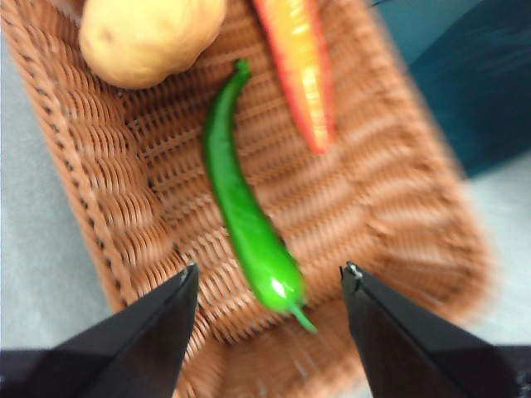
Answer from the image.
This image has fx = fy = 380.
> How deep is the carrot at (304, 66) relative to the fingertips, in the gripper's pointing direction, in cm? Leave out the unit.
14.1
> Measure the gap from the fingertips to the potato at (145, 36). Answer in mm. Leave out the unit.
161
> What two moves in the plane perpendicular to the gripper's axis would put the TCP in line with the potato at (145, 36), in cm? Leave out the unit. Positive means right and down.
-7.0, -8.2
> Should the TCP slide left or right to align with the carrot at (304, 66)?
right
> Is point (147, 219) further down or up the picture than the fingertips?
up
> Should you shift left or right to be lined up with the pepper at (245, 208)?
left
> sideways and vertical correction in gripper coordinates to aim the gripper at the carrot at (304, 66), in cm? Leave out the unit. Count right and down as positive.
1.9, -6.6
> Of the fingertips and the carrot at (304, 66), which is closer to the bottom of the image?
the fingertips
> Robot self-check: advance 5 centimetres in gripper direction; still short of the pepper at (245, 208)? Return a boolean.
true
